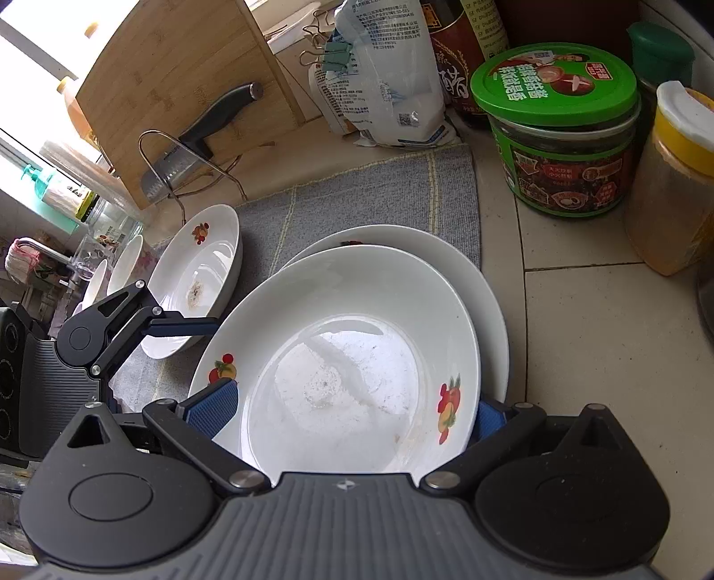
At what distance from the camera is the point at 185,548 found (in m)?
0.036

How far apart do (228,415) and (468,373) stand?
0.313 feet

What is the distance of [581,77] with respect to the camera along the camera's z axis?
0.108 m

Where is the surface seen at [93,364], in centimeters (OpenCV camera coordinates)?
(-16.4, 3.8, 16.8)

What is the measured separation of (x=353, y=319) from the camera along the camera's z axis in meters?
0.175

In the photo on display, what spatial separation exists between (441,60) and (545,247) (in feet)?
0.489

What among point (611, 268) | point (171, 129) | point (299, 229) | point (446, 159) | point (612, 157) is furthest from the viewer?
point (171, 129)

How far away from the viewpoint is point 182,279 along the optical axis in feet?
1.201

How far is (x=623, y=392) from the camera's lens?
11.9 cm

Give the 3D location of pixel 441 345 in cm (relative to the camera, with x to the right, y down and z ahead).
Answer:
(4.0, 1.7, 13.5)

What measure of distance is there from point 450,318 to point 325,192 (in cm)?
20.6

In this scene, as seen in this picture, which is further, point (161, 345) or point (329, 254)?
point (161, 345)

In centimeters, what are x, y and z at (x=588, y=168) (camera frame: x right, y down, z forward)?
(12.3, -6.9, 12.5)

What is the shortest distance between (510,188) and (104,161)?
67.0 centimetres

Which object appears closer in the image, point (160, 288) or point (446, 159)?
point (446, 159)

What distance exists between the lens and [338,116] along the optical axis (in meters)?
0.297

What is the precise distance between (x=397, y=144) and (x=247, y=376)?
8.65 inches

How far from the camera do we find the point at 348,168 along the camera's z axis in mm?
295

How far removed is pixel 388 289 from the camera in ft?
0.526

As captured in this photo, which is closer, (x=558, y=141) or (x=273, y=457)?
(x=558, y=141)

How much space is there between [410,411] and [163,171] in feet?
1.366

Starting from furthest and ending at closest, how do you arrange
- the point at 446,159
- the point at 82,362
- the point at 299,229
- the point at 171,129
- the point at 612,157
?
1. the point at 171,129
2. the point at 299,229
3. the point at 446,159
4. the point at 82,362
5. the point at 612,157

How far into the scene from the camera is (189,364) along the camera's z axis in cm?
30.1
